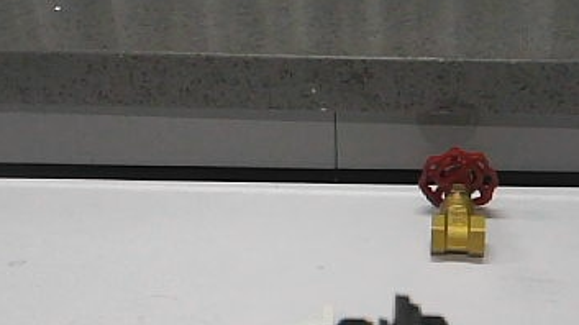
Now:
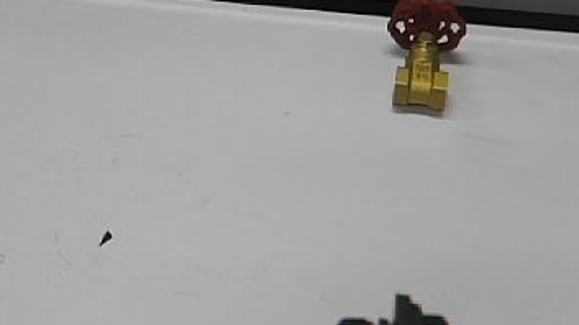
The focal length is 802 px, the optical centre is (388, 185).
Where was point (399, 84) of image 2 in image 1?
[435, 230]
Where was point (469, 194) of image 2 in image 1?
out of view
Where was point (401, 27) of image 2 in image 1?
[432, 185]
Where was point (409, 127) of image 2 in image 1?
[448, 273]
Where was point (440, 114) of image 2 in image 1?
[480, 260]
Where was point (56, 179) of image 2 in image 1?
out of view
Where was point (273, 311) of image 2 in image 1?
out of view
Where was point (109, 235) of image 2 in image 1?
out of view
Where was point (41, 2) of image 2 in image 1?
[78, 192]
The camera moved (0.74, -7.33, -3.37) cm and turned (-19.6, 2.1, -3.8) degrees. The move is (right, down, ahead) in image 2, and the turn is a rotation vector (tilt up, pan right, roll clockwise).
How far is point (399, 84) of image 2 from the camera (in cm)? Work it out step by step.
Match in image 1: (435, 230)
Lens distortion: small
Corrected for the turn = (435, 230) rotated by (19.6, -2.1, 3.8) degrees = (413, -48)
Parallax in y = -48 − 84 = -132 px
Pixels from centre = -48 − 185 = -233 px
Depth = (focal length × move down − pixels from centre × move ahead) / parallax = (802 × (-7.33) − (-233) × (-3.37)) / (-132) = (-5878.66 − 785.21) / (-132) = -6663.87 / (-132) = 50.5 cm
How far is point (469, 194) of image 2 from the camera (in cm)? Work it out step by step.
Match in image 1: out of view, so can't triangulate
Depth ≈ 46.8 cm
